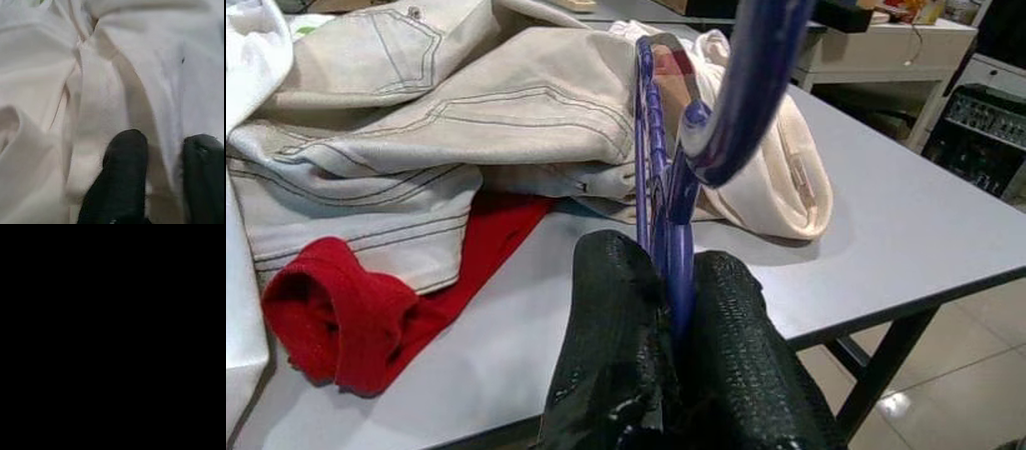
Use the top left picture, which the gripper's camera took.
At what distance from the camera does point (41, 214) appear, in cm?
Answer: It's roughly 9.8 centimetres from the lens.
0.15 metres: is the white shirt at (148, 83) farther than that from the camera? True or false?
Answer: false
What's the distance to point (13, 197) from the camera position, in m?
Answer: Depth: 0.100 metres.
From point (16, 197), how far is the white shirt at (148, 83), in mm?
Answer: roughly 64 millimetres
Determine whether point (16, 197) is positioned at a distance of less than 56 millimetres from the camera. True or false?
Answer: false
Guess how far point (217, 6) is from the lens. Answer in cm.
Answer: About 14.3 centimetres.
